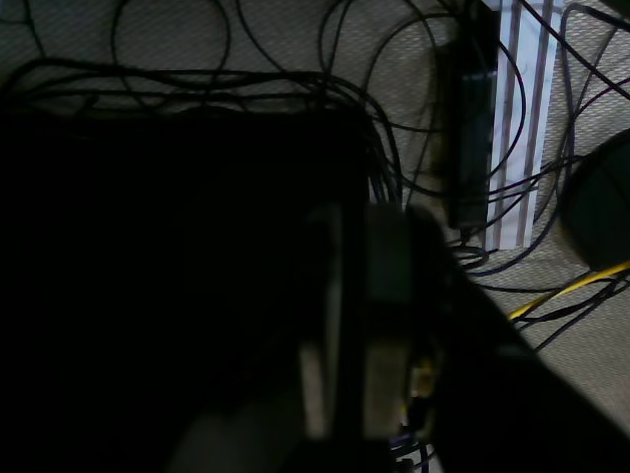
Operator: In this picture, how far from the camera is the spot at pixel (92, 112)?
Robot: 0.677 m.
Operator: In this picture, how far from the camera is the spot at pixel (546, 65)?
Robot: 0.566 m.
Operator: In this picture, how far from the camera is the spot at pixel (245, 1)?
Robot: 0.607 m.
